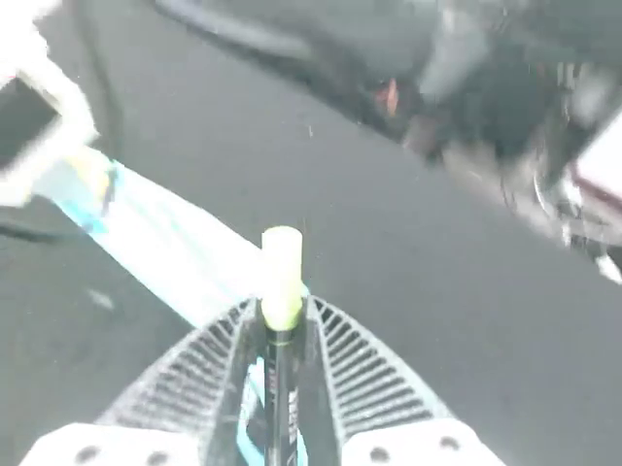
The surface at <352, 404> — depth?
Around 8.8 cm
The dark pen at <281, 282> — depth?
Around 12.3 cm
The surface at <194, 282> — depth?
Around 36.7 cm
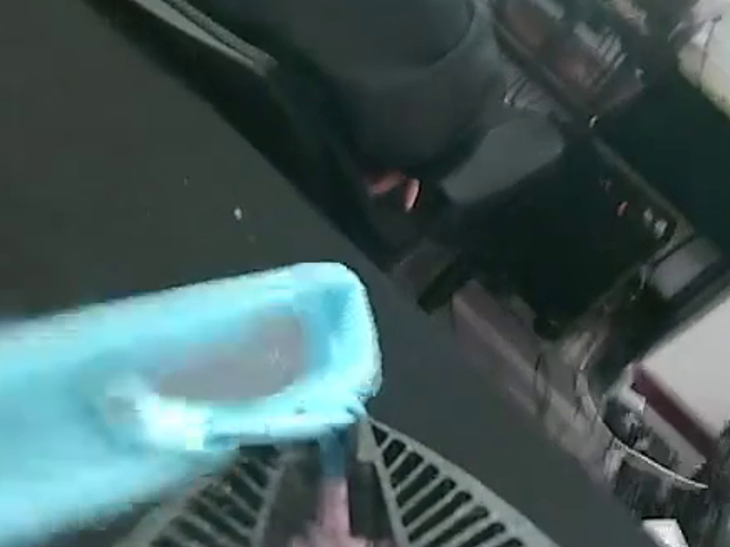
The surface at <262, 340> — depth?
Around 15.3 cm
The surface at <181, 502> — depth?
Around 10.2 cm
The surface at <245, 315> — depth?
Around 15.2 cm
